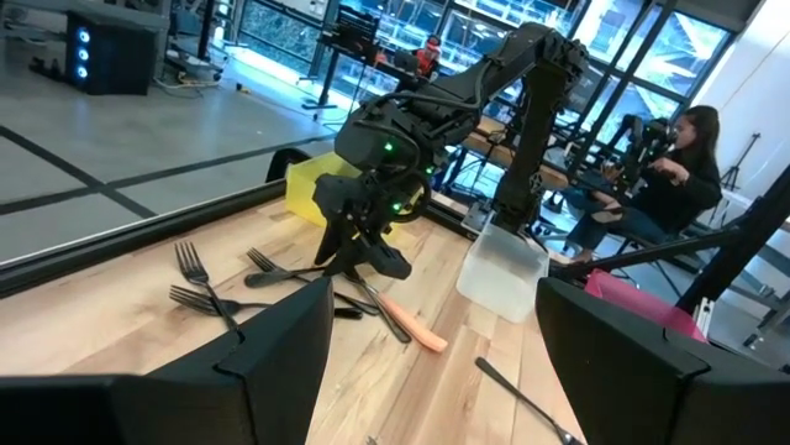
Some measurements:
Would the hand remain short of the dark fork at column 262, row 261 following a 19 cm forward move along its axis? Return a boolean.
True
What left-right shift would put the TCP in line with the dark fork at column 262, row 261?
Looks like 18.3 cm to the left.
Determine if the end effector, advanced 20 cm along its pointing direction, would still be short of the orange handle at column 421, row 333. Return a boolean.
True
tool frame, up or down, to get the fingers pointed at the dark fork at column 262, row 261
For pointing at the dark fork at column 262, row 261, the required vertical shift in the end effector's frame is down.
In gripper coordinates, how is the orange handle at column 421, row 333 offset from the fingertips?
It's 1.5 cm to the right, 22.7 cm down and 31.0 cm forward.
